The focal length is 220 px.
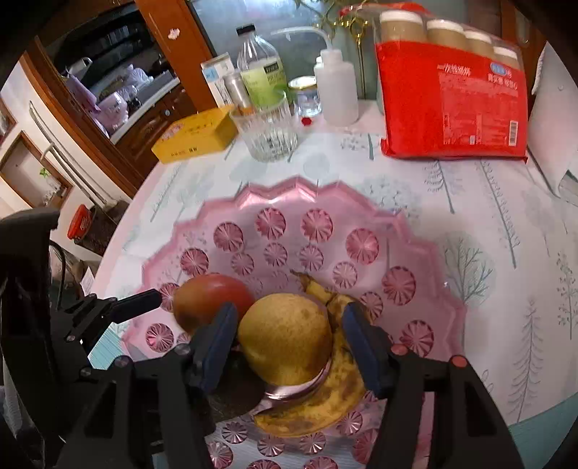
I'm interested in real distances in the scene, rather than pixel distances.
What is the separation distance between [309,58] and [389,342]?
0.46 meters

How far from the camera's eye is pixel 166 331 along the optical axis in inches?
7.09

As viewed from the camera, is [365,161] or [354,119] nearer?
[365,161]

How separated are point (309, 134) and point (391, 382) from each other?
13.69 inches

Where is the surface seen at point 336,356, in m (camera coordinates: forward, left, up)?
(0.141, -0.033, -0.077)

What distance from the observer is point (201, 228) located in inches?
7.96

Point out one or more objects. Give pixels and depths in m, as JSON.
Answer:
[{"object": "spotted banana", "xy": [325, 403], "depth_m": 0.123}, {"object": "pear", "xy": [285, 339], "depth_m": 0.122}]

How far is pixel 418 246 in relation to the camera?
0.13 meters

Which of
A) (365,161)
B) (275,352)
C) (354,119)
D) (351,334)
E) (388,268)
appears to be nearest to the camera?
(351,334)

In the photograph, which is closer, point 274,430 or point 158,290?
point 274,430

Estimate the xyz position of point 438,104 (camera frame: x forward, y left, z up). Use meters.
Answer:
(0.173, -0.174, 0.169)

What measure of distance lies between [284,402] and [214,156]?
38.5 cm

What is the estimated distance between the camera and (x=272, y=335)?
12.4 cm

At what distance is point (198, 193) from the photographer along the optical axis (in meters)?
0.32

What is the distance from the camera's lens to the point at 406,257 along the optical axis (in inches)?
5.57

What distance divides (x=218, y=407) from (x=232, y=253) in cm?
14.2

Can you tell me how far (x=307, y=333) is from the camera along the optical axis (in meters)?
0.12

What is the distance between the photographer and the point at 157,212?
331mm
